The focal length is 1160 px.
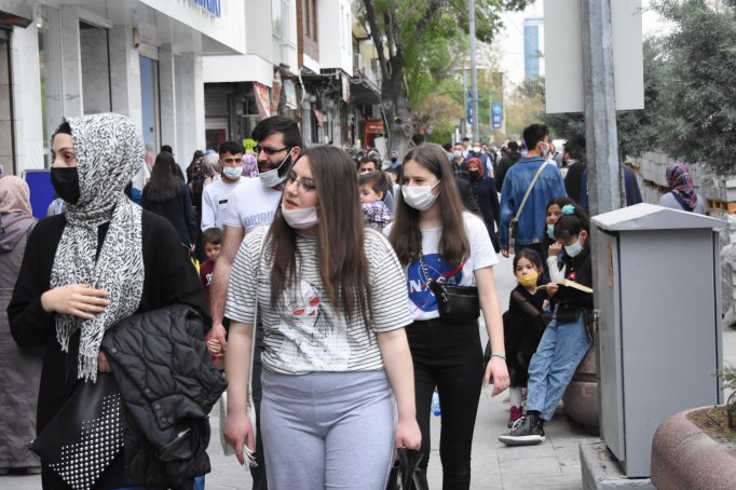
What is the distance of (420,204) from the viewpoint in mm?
5248

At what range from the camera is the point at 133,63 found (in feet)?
59.8

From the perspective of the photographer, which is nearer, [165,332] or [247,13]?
[165,332]

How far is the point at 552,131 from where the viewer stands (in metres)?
19.6

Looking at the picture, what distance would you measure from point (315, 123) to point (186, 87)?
21359mm

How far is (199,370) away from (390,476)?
72 centimetres

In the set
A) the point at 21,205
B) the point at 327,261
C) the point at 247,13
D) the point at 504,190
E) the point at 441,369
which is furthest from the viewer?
the point at 247,13

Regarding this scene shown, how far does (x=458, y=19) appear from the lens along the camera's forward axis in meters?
46.6

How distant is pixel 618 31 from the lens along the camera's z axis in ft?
19.6

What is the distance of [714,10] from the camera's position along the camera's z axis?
20.2 ft

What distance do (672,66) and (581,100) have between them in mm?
663

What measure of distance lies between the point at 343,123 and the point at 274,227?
5051 centimetres

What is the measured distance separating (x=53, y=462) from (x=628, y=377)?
2.78 m

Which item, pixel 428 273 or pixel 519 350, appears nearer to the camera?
pixel 428 273

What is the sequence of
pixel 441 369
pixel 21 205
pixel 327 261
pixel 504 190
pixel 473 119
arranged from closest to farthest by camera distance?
1. pixel 327 261
2. pixel 441 369
3. pixel 21 205
4. pixel 504 190
5. pixel 473 119

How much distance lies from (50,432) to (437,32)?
44.9 meters

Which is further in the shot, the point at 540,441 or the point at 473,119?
the point at 473,119

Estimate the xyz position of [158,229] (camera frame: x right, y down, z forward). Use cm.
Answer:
(-72, -5, 401)

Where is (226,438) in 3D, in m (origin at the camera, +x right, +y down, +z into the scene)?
(-0.49, 0.67, 4.03)

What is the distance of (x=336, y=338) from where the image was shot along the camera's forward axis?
378 cm

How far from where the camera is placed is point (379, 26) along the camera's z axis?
1707 inches

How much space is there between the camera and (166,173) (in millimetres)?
12168

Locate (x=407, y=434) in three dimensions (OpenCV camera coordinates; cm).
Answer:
(13, 62, 380)
